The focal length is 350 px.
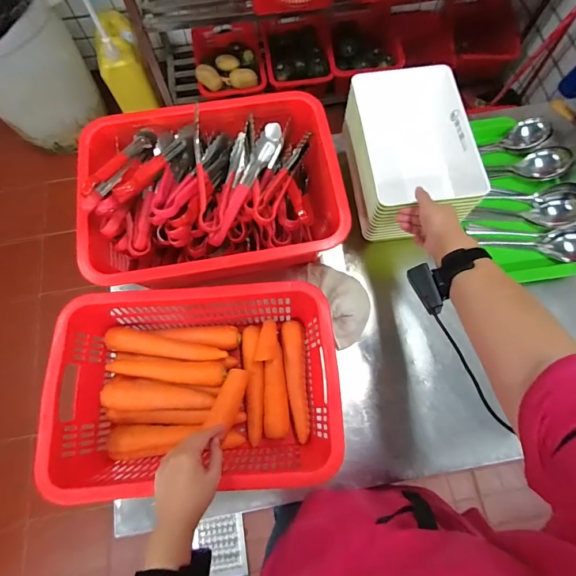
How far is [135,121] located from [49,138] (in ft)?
4.201

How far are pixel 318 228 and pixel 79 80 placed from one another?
57.41 inches

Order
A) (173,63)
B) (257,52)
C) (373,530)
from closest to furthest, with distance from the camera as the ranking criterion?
(373,530) < (257,52) < (173,63)

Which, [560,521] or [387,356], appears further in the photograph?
[387,356]

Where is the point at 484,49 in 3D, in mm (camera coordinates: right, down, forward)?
(935, -1135, 1646)

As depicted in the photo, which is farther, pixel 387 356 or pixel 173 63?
pixel 173 63

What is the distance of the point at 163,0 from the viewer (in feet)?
5.151

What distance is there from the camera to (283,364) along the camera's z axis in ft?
2.205

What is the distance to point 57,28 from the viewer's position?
4.411ft

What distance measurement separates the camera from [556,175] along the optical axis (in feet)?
2.614

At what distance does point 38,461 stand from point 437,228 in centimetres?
69.3

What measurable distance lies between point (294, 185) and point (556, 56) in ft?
4.942

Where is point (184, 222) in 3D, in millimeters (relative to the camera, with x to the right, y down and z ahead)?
(-180, -113, 598)

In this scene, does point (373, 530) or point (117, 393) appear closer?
point (373, 530)

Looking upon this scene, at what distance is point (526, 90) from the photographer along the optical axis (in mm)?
1563

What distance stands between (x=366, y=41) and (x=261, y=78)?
19.34 inches

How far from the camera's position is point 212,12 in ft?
5.412

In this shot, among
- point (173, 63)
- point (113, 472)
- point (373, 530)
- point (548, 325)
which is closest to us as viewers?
point (548, 325)

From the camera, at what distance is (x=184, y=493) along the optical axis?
1.522 ft

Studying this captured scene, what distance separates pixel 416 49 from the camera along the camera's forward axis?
1.528 m

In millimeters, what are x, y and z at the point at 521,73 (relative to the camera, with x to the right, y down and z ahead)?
(1044, -959, 1547)

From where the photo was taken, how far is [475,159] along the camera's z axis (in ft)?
2.033

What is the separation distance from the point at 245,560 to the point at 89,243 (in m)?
1.235
